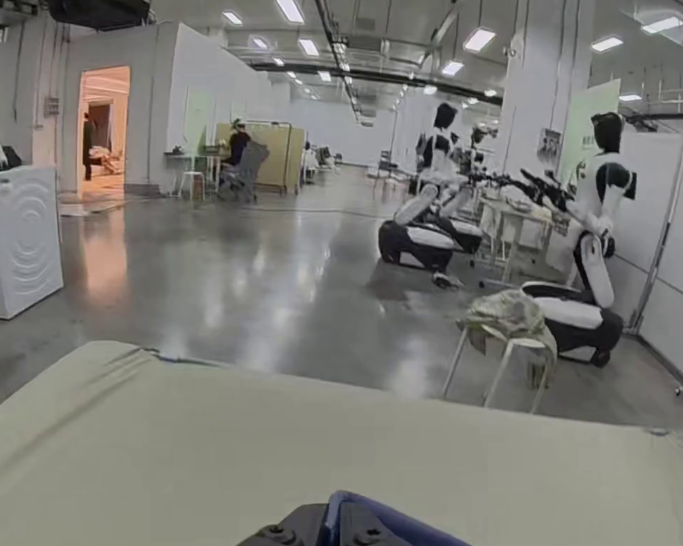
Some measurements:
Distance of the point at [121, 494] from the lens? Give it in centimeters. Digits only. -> 46.9
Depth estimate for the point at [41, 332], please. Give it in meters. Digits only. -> 1.746
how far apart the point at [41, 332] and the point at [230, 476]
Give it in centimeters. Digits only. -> 186.7
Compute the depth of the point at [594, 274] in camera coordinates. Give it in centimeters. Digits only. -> 221.4
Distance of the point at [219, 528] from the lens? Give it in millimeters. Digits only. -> 450
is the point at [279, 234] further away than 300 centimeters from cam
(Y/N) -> Y.
